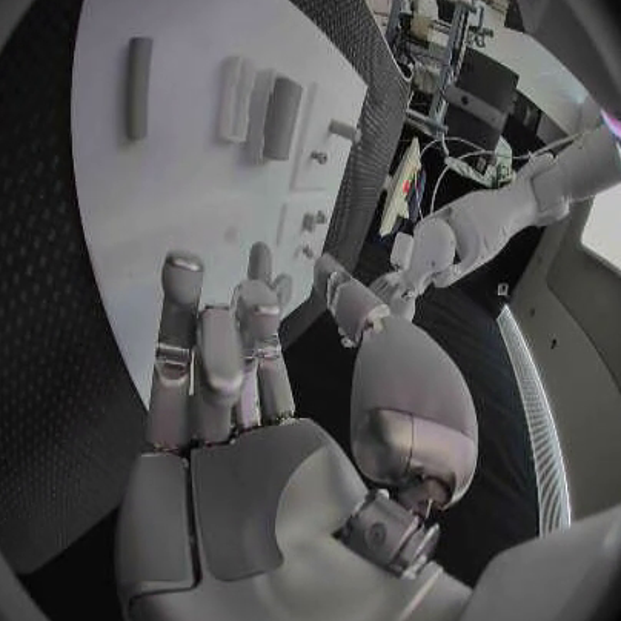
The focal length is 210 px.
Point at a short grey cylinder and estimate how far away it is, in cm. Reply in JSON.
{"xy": [282, 114], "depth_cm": 15.0}
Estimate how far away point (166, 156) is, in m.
0.12
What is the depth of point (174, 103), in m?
0.10
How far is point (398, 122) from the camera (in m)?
0.47
